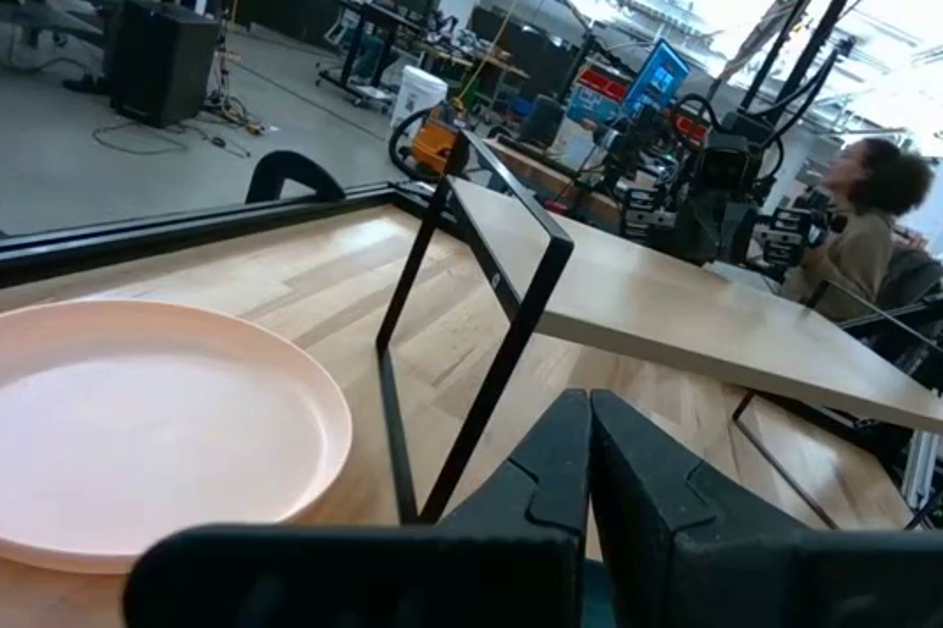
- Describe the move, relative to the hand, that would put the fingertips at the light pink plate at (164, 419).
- left 21.2cm, down 9.9cm and forward 16.6cm
